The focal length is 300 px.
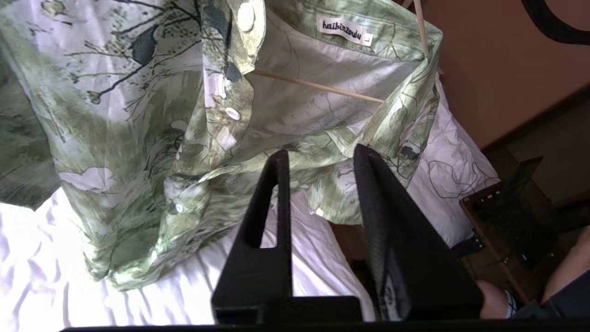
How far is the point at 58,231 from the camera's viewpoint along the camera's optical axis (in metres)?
0.59

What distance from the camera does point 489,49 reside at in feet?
6.74

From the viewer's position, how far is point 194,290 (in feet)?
2.12

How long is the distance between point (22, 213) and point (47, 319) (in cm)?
21.0

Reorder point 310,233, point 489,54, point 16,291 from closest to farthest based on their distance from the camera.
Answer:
1. point 16,291
2. point 310,233
3. point 489,54

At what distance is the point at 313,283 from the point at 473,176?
3.518 ft

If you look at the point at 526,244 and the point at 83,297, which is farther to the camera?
the point at 526,244

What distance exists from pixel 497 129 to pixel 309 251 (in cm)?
198.9

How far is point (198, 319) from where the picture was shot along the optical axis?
60.6 cm

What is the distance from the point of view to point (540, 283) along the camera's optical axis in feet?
3.29

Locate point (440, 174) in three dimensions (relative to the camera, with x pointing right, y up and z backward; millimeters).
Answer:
(674, -23, -1360)

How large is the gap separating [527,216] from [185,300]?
1.35 meters

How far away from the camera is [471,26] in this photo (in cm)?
212.6

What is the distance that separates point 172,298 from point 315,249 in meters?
0.39

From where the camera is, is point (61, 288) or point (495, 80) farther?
point (495, 80)

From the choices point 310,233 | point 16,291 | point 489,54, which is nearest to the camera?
point 16,291

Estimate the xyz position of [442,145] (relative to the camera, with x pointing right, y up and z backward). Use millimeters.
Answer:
(721, 117, -1440)

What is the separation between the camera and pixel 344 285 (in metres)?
0.83

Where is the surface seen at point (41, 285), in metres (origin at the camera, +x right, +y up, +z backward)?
(-0.453, -0.208, -0.531)

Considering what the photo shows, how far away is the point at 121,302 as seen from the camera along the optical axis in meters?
0.57

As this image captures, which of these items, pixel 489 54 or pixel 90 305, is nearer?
pixel 90 305

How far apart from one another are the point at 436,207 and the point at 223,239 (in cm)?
95.7

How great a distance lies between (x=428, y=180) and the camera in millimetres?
1344
